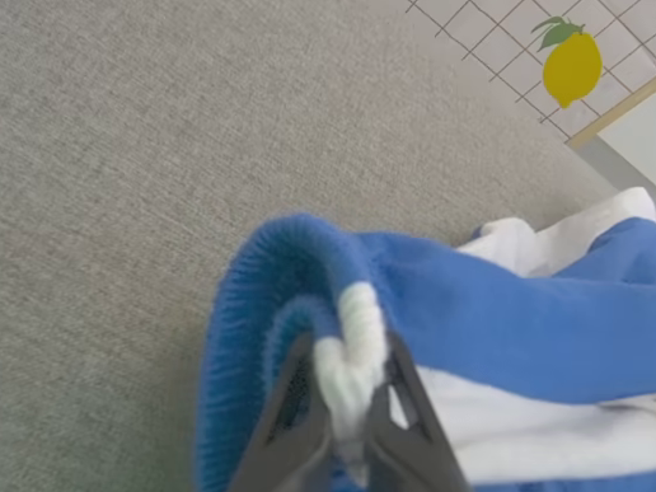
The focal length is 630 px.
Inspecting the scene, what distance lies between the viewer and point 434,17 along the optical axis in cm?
81.2

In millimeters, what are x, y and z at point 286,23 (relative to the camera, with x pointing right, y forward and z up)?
(-16, 243, 84)

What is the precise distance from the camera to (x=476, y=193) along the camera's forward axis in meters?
0.259

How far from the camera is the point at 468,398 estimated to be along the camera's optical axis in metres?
0.137

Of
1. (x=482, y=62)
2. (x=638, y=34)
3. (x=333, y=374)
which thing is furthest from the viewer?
(x=482, y=62)

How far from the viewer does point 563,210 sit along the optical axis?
0.987 ft

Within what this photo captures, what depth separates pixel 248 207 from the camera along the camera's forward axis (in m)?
0.183

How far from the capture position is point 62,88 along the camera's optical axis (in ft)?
0.552

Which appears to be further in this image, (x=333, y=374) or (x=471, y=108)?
(x=471, y=108)

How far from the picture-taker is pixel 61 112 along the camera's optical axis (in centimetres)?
16.5

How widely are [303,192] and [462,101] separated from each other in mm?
136

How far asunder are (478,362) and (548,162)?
0.700 ft

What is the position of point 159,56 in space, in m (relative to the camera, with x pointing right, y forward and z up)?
(-0.051, 0.194, 0.058)

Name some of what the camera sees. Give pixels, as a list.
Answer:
- waistband (595, 430)

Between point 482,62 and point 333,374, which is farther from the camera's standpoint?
point 482,62

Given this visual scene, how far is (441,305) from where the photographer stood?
14.2 cm

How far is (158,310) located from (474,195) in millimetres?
152

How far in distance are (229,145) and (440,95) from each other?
5.28 inches
